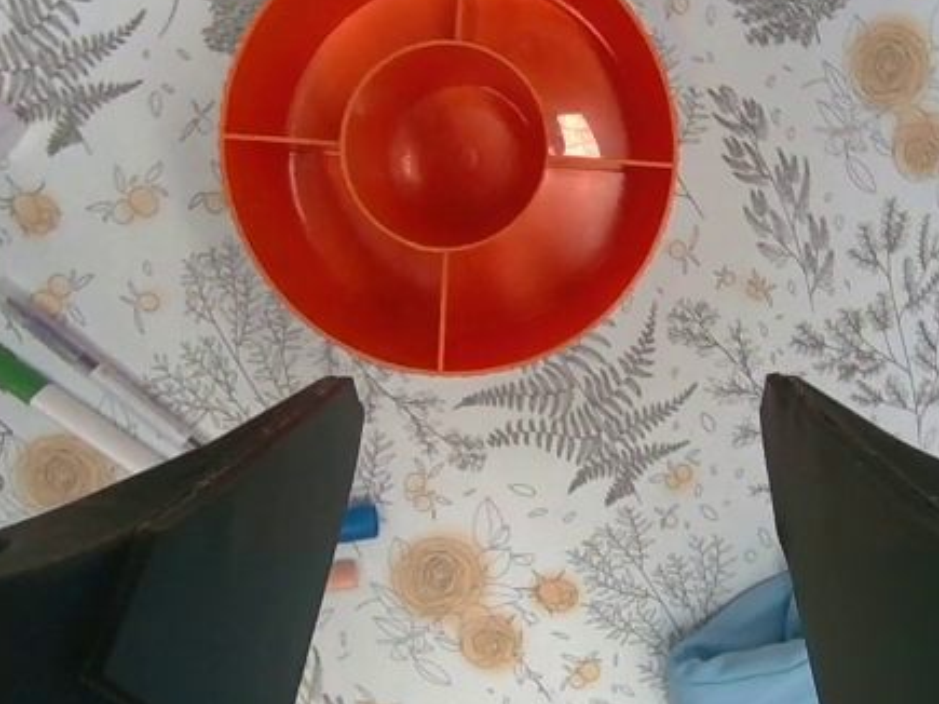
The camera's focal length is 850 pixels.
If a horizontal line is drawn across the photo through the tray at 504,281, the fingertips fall below it.
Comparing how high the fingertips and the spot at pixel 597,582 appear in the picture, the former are higher.
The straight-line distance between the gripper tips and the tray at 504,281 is 19.5 cm.
